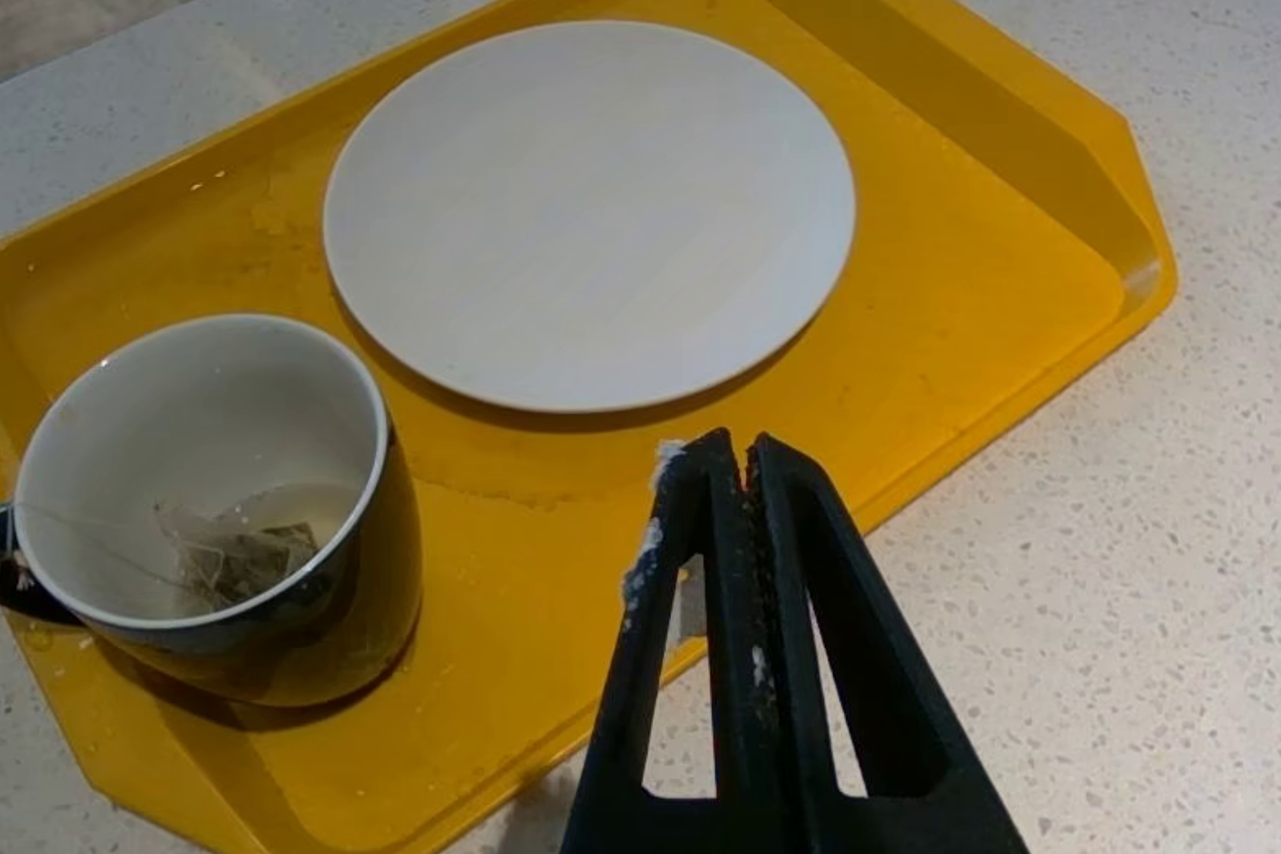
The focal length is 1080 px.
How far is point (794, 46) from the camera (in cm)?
48.3
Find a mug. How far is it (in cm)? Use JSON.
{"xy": [223, 416], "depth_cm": 30.1}
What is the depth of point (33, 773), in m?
0.319
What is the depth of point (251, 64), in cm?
48.0
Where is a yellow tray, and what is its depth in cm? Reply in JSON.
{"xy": [1008, 272], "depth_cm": 41.4}
